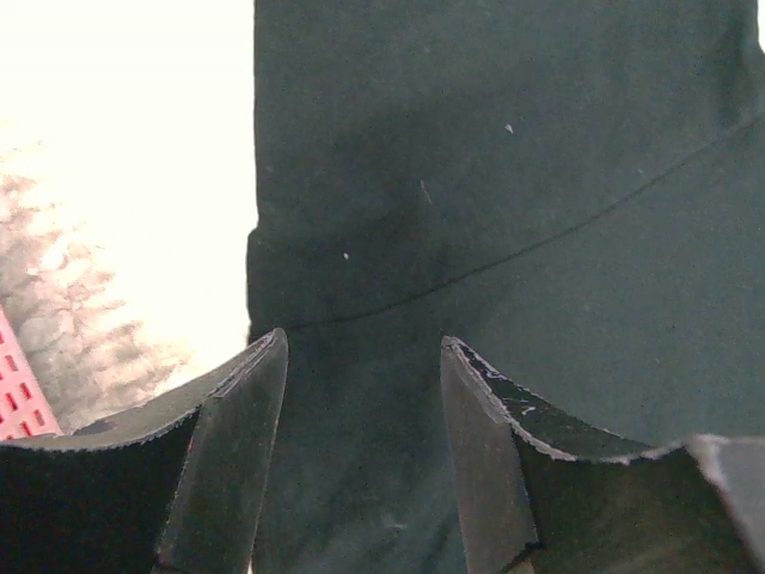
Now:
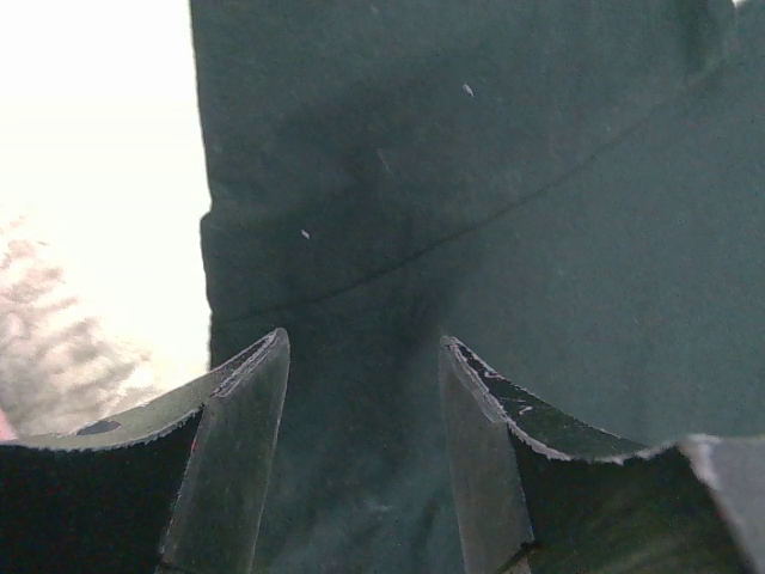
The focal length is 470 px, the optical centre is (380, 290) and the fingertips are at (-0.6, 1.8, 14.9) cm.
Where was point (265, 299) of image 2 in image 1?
[303, 315]
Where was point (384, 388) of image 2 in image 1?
[408, 408]
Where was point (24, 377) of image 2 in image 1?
[69, 372]
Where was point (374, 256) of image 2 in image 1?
[409, 281]
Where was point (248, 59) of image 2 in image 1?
[303, 87]
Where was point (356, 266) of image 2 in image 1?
[392, 289]
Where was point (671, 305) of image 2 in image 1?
[692, 348]
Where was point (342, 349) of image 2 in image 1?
[371, 369]
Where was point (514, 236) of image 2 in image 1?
[544, 270]
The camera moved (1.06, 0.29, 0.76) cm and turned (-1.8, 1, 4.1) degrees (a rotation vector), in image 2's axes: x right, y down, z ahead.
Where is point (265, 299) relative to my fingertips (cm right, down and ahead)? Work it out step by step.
In image 1: (303, 315)
Lens distortion: small
Without the rotation = (303, 315) rotated by (1.8, -1, -4.1) degrees = (296, 306)
Shift in x = 296 - 265 = 31 px
Pixels from centre = 296 - 380 = -84 px
Depth = (focal length × move right - pixels from centre × move ahead) / shift = (470 × 1.06 - (-84) × 0.76) / 31 = (498.2 - (-63.84)) / 31 = 562.04 / 31 = 18.1 cm
Right of the camera = (x - centre x) × depth / focal length = (265 - 380) × 18.1 / 470 = -4.4 cm
Down from the camera = (y - centre y) × depth / focal length = (299 - 290) × 18.1 / 470 = 0.3 cm
Offset = (right, down, depth) - fingertips = (-4.4, 0.3, 18.1) - (-0.6, 1.8, 14.9) = (-3.8, -1.5, 3.2) cm
If I closed now, would that point be between the fingertips? no
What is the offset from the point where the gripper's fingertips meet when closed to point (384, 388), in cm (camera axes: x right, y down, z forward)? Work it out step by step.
In image 1: (408, 408)
Lens distortion: small
Without the rotation = (408, 408) rotated by (1.8, -1, -4.1) degrees = (407, 390)
Shift in x = 407 - 384 = 23 px
Pixels from centre = 407 - 380 = 27 px
Depth = (focal length × move right - pixels from centre × move ahead) / shift = (470 × 1.06 - 27 × 0.76) / 23 = (498.2 - 20.52) / 23 = 477.68 / 23 = 20.8 cm
Right of the camera = (x - centre x) × depth / focal length = (384 - 380) × 20.8 / 470 = 0.2 cm
Down from the camera = (y - centre y) × depth / focal length = (388 - 290) × 20.8 / 470 = 4.3 cm
Offset = (right, down, depth) - fingertips = (0.2, 4.3, 20.8) - (-0.6, 1.8, 14.9) = (0.8, 2.5, 5.9) cm
If I closed now, would that point be between the fingertips? no
